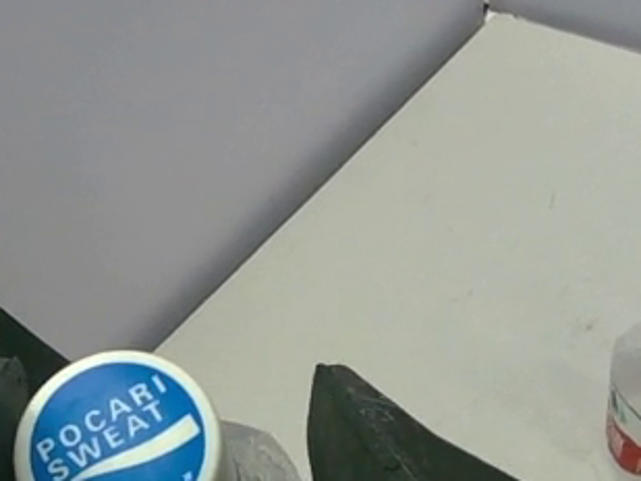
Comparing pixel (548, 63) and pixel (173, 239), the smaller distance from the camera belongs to pixel (173, 239).
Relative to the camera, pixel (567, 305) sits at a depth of 741 millimetres.
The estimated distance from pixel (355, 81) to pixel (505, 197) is 183 millimetres.
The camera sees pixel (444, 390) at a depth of 715 millimetres.
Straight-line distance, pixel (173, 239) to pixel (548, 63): 413 millimetres.
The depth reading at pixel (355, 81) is 889 millimetres.
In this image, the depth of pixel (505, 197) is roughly 827 millimetres.
